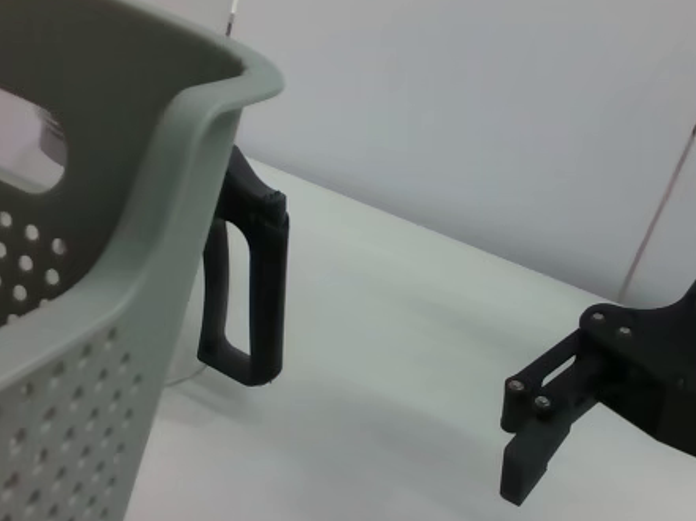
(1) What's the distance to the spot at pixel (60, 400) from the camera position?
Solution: roughly 18.9 centimetres
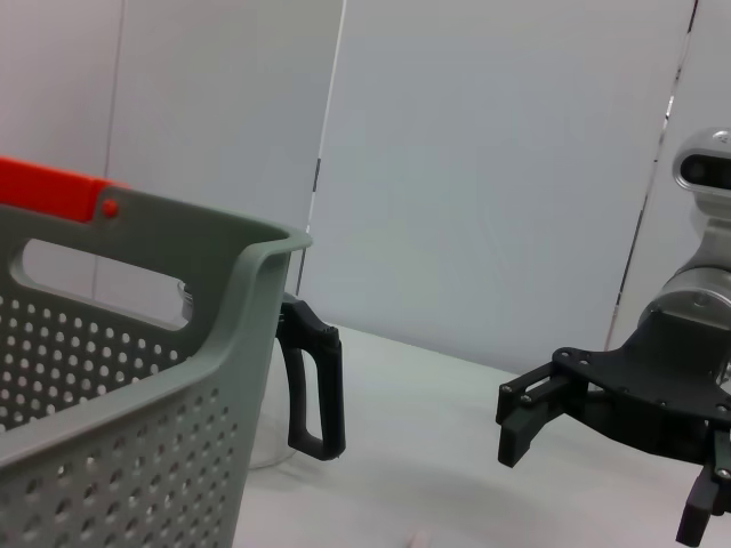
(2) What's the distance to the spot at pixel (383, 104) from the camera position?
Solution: roughly 82.4 centimetres
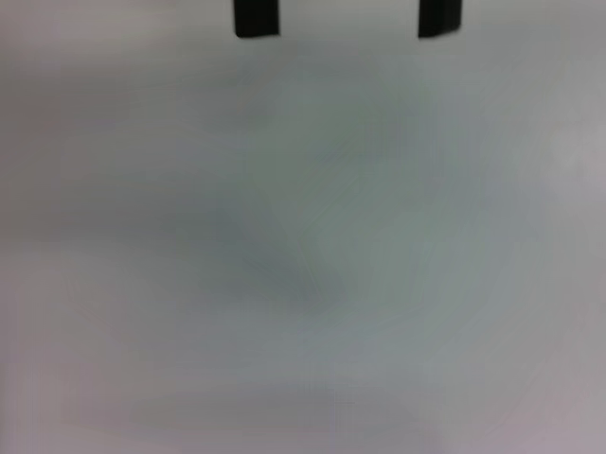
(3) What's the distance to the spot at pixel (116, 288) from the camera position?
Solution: roughly 24.3 centimetres
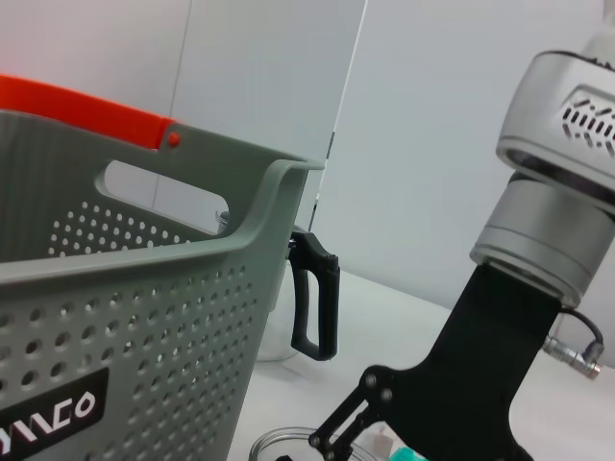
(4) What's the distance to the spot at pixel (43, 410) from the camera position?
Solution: roughly 18.4 centimetres
